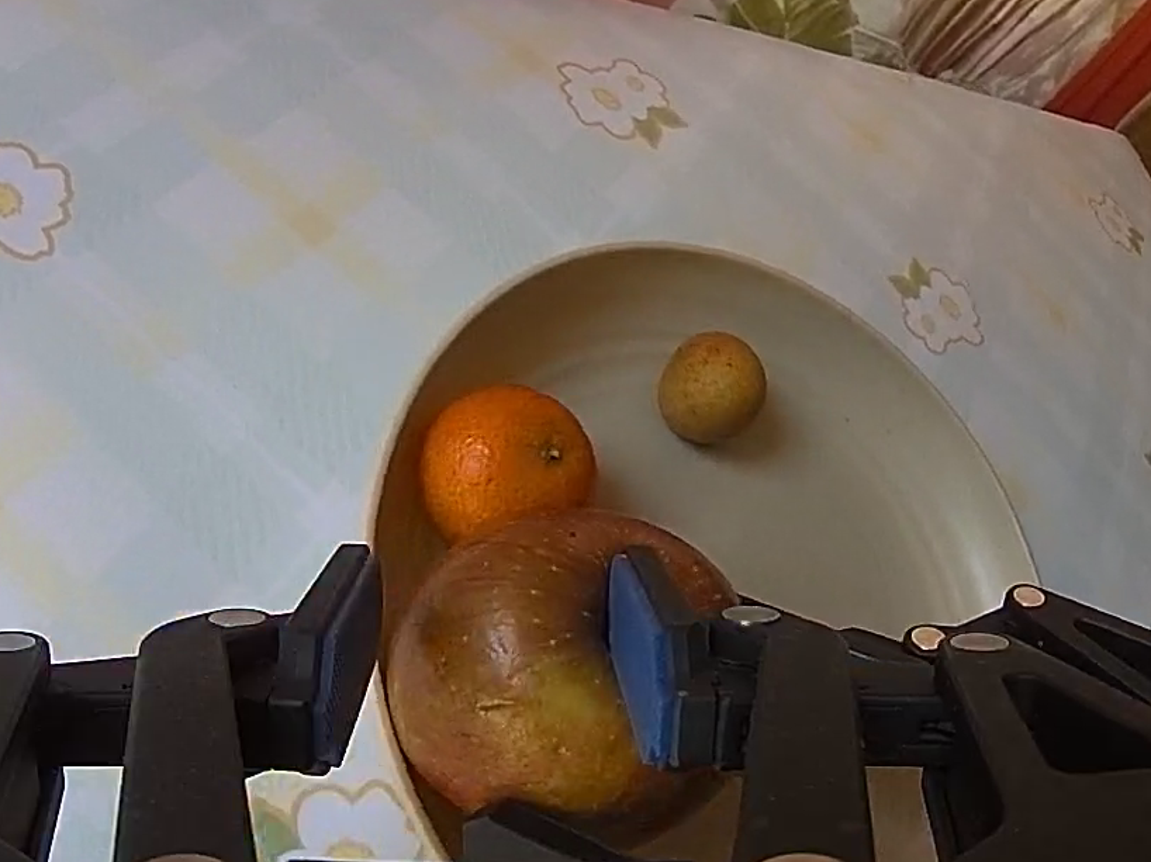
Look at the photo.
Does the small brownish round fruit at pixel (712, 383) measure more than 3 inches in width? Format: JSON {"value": false}
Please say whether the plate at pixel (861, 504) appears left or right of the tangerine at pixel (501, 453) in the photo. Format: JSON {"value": "right"}
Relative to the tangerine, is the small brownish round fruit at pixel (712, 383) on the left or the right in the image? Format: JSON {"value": "right"}
